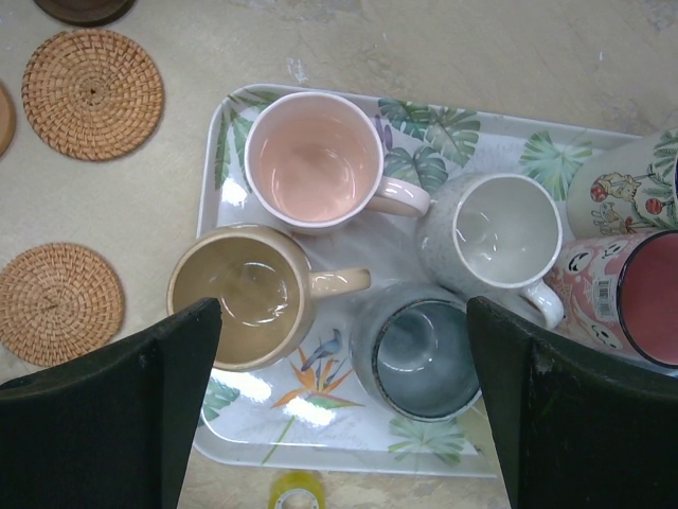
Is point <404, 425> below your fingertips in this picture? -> yes
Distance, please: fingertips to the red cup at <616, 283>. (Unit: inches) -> 7.6
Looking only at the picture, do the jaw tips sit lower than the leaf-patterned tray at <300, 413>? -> no
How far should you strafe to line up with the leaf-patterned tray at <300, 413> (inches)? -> left by 1.5
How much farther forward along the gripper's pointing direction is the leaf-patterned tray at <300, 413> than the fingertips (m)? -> 0.037
